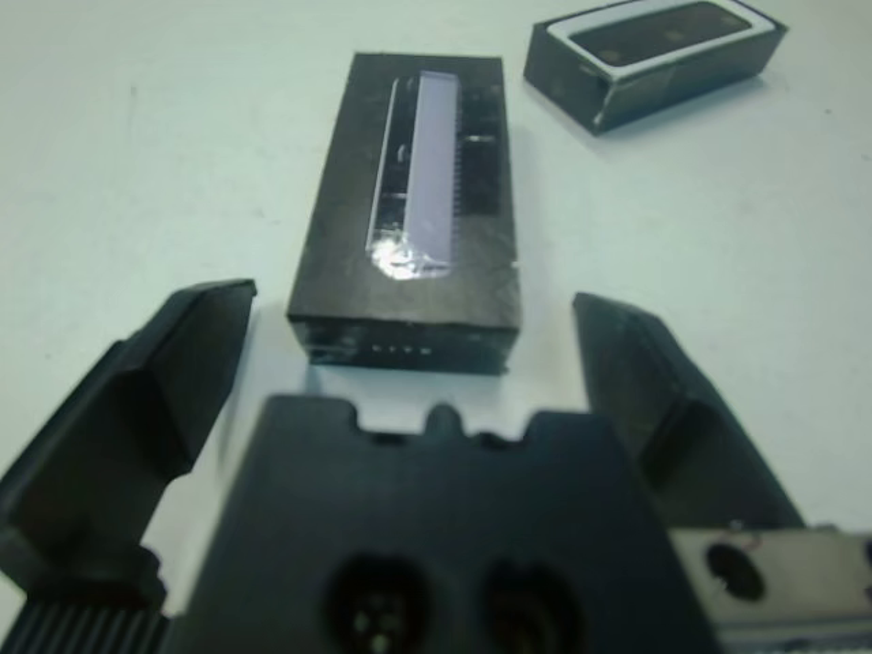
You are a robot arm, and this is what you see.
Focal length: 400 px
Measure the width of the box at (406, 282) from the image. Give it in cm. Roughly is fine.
about 5 centimeters
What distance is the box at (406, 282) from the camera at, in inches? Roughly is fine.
about 4 inches
